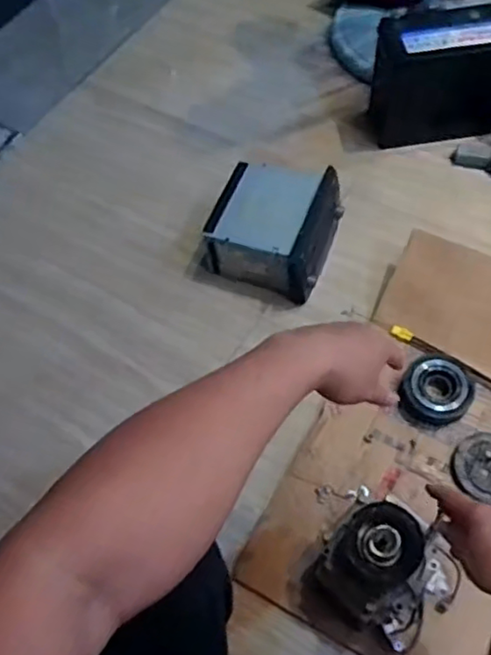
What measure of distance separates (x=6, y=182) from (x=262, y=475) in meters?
0.808

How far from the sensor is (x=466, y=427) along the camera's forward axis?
0.939 meters

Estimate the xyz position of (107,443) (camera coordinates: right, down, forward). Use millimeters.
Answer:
(-85, 72, 390)

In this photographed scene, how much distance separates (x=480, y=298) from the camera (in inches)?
39.93

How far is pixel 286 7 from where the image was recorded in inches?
72.32

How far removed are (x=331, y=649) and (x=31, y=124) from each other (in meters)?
1.164

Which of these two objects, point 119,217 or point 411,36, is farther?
point 119,217

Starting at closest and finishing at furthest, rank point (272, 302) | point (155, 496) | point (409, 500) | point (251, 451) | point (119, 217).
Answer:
point (155, 496)
point (251, 451)
point (409, 500)
point (272, 302)
point (119, 217)

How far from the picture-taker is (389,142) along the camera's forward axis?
1193 millimetres

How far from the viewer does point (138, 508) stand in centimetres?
35.4

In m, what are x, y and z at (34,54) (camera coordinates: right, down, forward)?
(-0.470, -0.607, 1.425)

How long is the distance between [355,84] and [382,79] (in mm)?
231

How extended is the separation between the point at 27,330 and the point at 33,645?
803mm

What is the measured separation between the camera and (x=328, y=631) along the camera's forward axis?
2.663 ft

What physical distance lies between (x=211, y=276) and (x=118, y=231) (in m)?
0.273

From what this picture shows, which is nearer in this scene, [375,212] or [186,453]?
[186,453]

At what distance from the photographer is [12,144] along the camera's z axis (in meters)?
1.332

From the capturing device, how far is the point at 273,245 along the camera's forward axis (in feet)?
3.359

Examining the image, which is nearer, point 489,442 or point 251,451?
point 251,451

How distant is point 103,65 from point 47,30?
0.143 metres

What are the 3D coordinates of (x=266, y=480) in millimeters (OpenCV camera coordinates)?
(33, 232, 953)

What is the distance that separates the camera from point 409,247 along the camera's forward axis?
1.030 metres

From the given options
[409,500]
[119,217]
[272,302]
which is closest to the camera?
[409,500]
